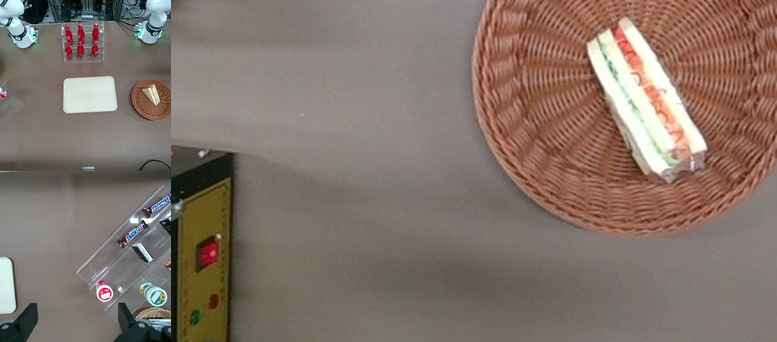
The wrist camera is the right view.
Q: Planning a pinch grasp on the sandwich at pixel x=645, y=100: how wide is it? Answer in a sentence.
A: That'd be about 5.2 centimeters.
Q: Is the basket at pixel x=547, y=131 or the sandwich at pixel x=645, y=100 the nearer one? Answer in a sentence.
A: It looks like the sandwich is nearer.
